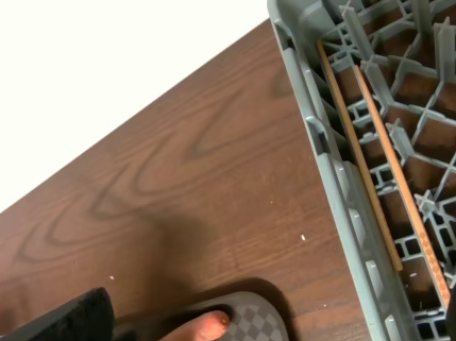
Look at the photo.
* **in-plane offset from the gripper's centerline to the grey rack seen at (439, 31):** Right 11.5 cm; up 7.2 cm
* **move to the orange carrot seen at (205, 328) in tool frame:** Left 7.1 cm; down 21.2 cm; forward 19.6 cm
* **horizontal and vertical fingertip correction for the thin wooden stick seen at (340, 102):** Right 6.5 cm; up 0.9 cm
* **the grey rack seen at (439, 31) forward offset from the gripper tips along the gripper's pointing direction:** 19.1 cm
* **the thin wooden stick seen at (340, 102) approach depth from the jaw tips:** 26.9 cm
